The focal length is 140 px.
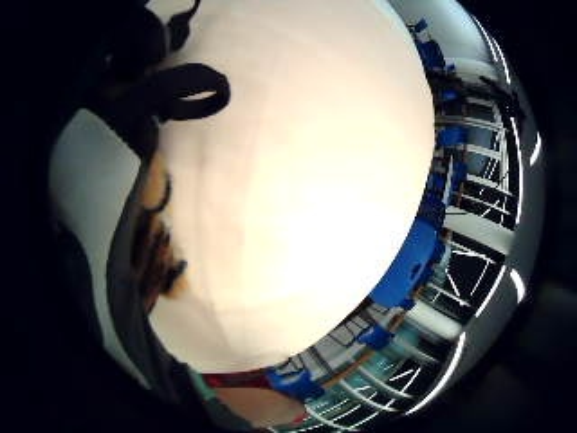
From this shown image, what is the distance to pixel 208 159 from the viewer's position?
0.061m
